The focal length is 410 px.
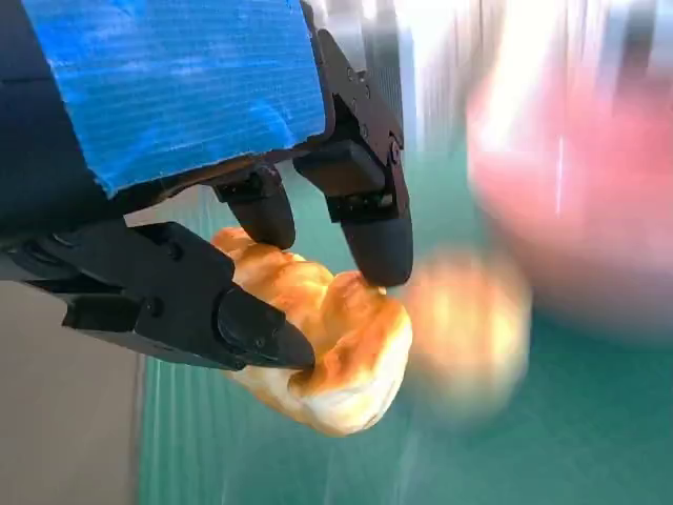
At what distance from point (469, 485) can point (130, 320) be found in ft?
0.630

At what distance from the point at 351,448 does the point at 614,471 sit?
12.8cm

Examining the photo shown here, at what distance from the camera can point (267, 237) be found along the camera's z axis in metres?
0.158

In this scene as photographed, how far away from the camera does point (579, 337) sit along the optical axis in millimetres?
262

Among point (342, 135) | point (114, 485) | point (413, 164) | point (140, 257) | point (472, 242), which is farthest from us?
point (413, 164)

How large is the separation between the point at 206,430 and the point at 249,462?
36mm

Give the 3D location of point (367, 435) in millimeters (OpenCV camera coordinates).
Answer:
(18, 99, 227)

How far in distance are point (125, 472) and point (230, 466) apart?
0.196ft

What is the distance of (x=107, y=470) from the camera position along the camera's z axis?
229mm

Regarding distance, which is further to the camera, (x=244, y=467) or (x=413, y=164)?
(x=413, y=164)

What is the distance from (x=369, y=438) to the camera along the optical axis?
226mm

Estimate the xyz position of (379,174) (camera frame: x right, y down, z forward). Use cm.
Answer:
(1.3, -2.5, 12.6)

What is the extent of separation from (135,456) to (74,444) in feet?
0.140

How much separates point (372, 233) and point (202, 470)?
0.173m

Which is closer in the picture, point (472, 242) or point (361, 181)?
point (361, 181)

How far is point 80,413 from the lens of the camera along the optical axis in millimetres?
262

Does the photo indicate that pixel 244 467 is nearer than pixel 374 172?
No

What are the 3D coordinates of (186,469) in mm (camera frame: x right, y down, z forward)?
(-82, 118, 225)

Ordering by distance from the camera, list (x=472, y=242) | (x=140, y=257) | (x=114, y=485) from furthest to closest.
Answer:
(x=472, y=242) > (x=114, y=485) > (x=140, y=257)

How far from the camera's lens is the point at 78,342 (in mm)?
315

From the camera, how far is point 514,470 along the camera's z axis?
0.203m

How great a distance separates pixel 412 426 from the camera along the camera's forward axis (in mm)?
229

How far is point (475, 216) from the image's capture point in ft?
1.292
